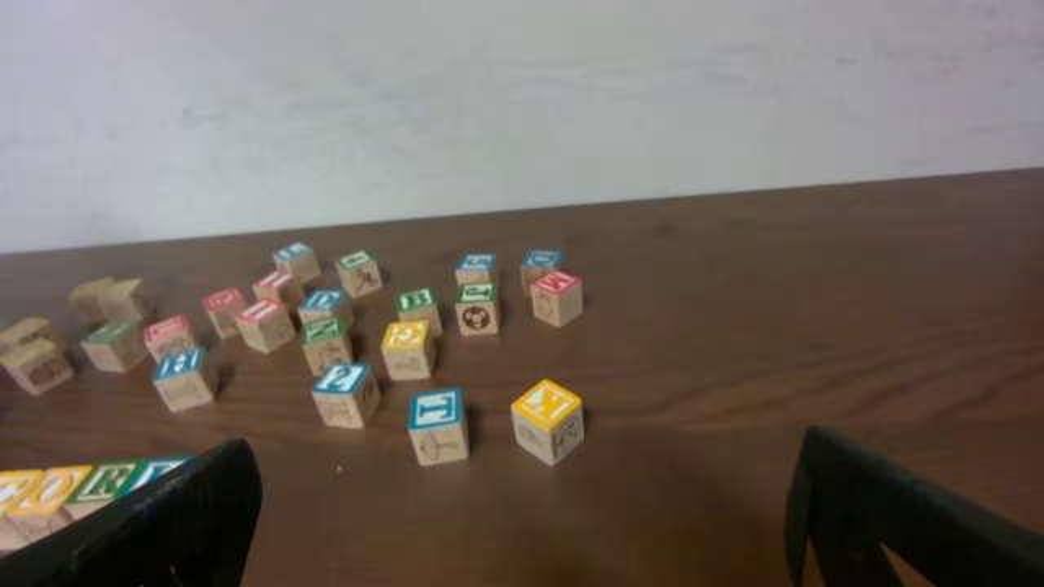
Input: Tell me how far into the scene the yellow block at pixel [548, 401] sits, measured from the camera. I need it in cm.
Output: 30.1 centimeters
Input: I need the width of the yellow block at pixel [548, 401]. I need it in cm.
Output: 2.8 centimeters
